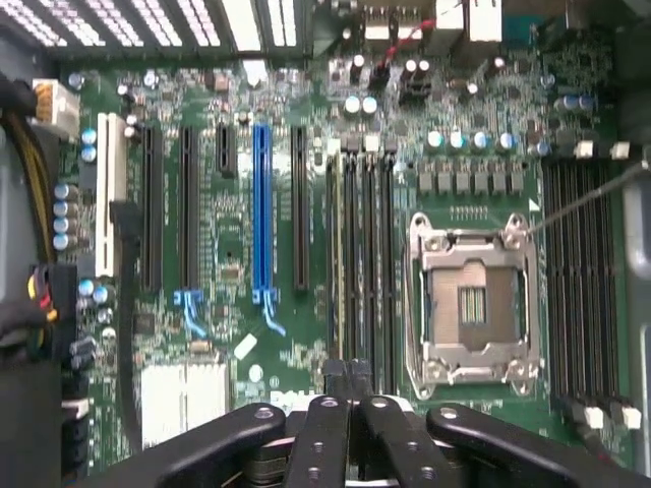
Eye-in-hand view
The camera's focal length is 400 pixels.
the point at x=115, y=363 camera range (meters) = 0.22
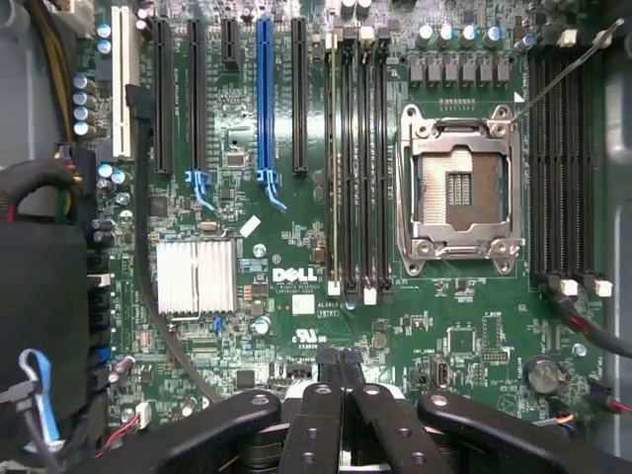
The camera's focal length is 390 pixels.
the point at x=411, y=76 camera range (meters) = 0.23
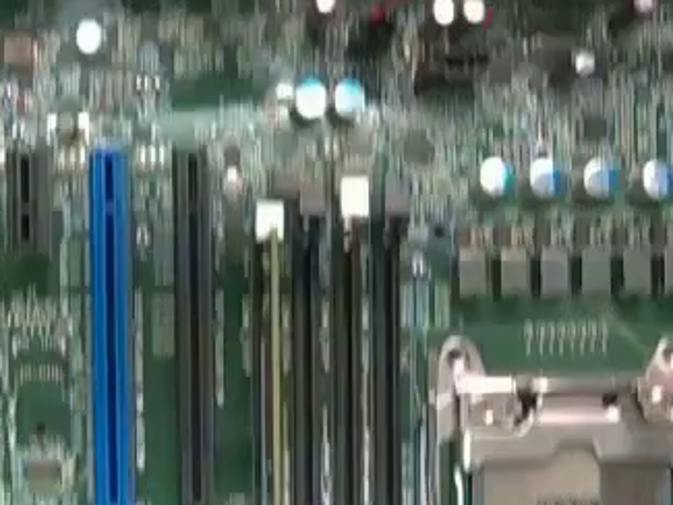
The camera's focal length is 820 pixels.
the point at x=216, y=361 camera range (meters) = 0.20
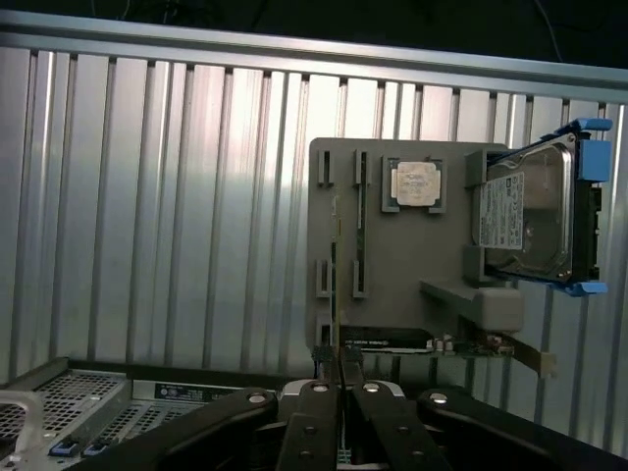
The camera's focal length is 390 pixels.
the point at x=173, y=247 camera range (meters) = 0.39
